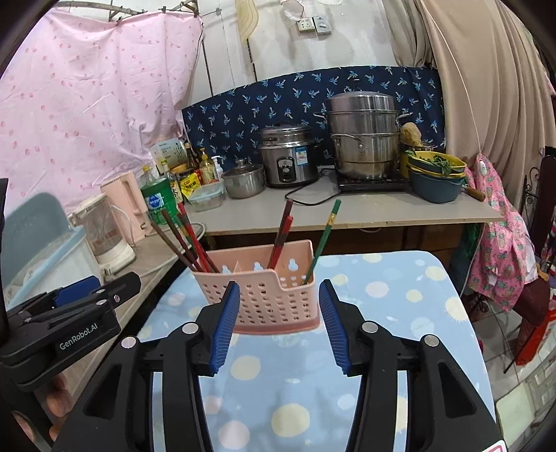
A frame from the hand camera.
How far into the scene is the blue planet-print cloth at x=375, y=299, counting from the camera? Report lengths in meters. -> 0.366m
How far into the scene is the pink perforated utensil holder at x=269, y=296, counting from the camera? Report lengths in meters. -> 0.306m
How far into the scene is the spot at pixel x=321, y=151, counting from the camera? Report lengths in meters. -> 1.052m
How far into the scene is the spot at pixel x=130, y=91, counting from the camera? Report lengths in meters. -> 0.669m
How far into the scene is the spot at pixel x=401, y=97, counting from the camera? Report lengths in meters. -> 0.784m
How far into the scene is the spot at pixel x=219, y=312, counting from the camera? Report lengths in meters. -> 0.089m
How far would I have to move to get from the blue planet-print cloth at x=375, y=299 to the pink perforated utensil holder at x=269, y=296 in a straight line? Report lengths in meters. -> 0.208m
